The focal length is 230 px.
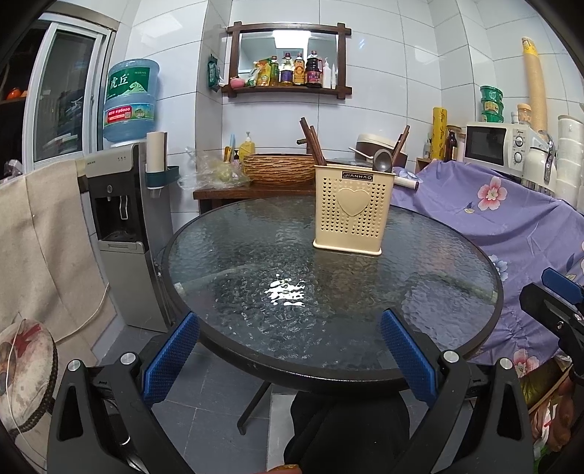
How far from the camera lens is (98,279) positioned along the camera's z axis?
80.2cm

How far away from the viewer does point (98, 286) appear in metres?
0.805

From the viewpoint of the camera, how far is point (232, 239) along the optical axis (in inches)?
18.43

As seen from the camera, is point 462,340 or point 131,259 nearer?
point 462,340

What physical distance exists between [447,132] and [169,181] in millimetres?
1545

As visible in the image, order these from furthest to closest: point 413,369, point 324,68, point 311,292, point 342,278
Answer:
point 324,68, point 342,278, point 311,292, point 413,369

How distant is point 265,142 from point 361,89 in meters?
0.713

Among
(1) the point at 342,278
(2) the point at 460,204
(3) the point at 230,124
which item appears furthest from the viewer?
(3) the point at 230,124

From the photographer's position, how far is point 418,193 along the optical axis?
86.2 centimetres

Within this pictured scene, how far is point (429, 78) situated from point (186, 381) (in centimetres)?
228.6

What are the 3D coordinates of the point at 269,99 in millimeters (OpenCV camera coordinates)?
(-137, -847, 1196)

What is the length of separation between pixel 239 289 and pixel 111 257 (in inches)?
37.05

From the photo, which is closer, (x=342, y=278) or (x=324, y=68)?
(x=342, y=278)

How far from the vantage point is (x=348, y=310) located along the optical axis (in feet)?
0.883

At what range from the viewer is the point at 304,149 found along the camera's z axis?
131.9cm

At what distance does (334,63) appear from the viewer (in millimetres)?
1092

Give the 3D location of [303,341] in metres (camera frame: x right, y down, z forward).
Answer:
(0.013, 0.111, 0.222)

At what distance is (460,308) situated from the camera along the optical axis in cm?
25.5

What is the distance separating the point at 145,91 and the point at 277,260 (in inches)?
37.08

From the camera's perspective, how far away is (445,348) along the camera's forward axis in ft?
0.636

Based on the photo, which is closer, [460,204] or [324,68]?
[460,204]

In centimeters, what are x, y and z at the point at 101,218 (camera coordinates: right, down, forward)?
(-87.9, -9.7, 76.8)

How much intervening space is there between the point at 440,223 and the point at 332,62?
1174mm
